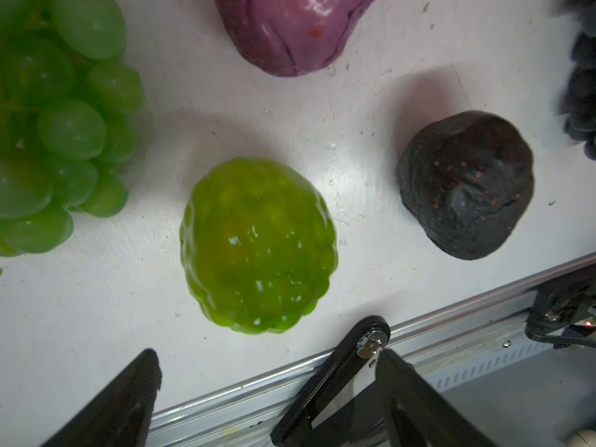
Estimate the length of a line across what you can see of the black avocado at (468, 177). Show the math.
Real size: about 7.1 cm
Edge pixels: (428, 124), (510, 233)
Size in the image = sqrt((510 - 428)^2 + (233 - 124)^2) = 136 px
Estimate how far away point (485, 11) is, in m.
0.136
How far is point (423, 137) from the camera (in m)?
0.135
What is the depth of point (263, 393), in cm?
23.5
